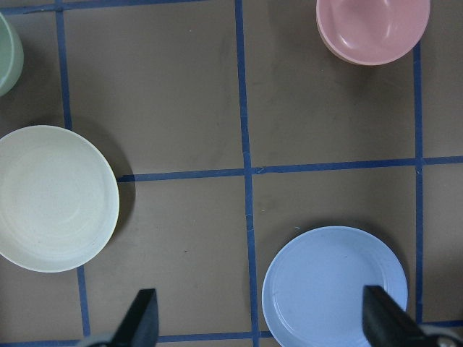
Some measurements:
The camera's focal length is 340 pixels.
1. how far from the blue plate seen at (317, 276) are the gripper tips right now
Report lengths in cm. Reply in plain English.
Estimated at 34.5 centimetres.
2. Estimate the left/right move needed to align the gripper with the pink plate seen at (365, 32). Report lengths in cm. Reply in plain English.
From here, 16.3 centimetres to the right.
3. How far forward along the tool axis does the pink plate seen at (365, 32) sit relative to the gripper's fingertips? Report lengths in cm. Reply in plain English.
Estimated 31.1 centimetres.
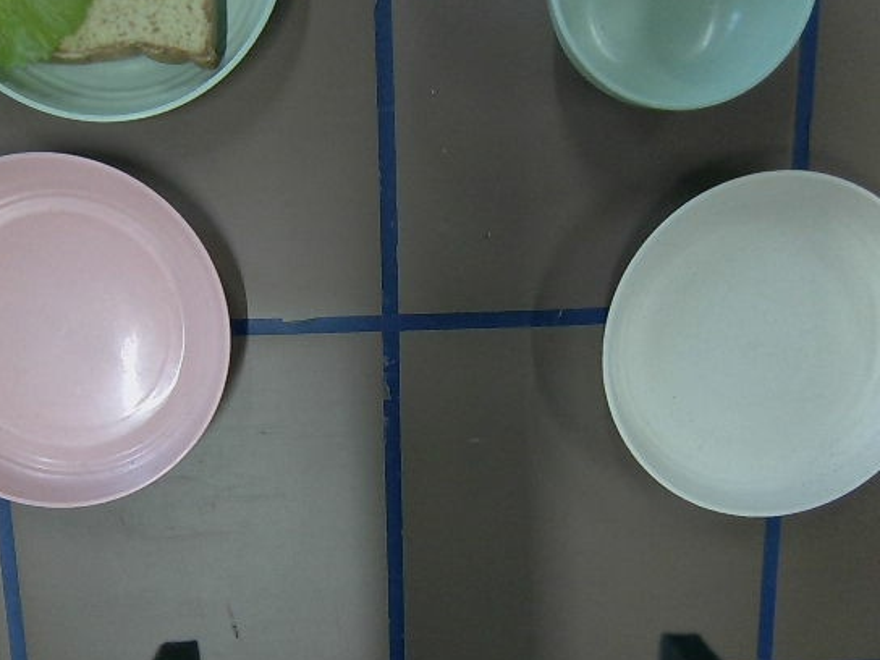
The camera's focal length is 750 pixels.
4. how far from the pink plate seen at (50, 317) are the gripper tips right now
Report lengths in cm. Reply in plain English.
Estimated at 35.7 centimetres.
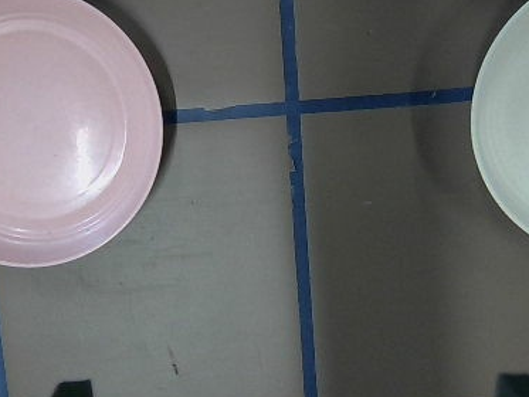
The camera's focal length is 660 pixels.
5. how far from the pink plate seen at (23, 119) are the gripper tips right now
Report lengths in cm. Reply in plain English.
Estimated at 37.7 centimetres.
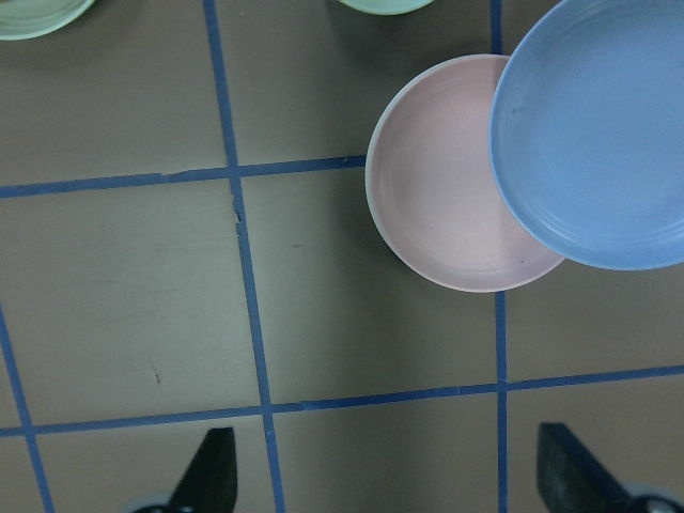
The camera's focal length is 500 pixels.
6. how far from the blue plate seen at (588, 123) are the gripper tips right now
Report lengths in cm. Reply in plain English.
Estimated at 33.1 centimetres.
